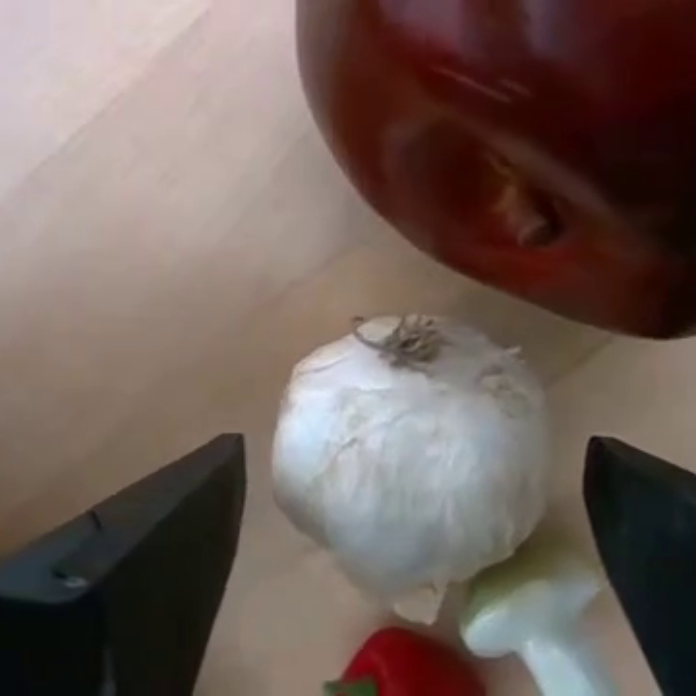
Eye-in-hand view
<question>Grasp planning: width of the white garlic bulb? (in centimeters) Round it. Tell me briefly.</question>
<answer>Maybe 4 cm.</answer>
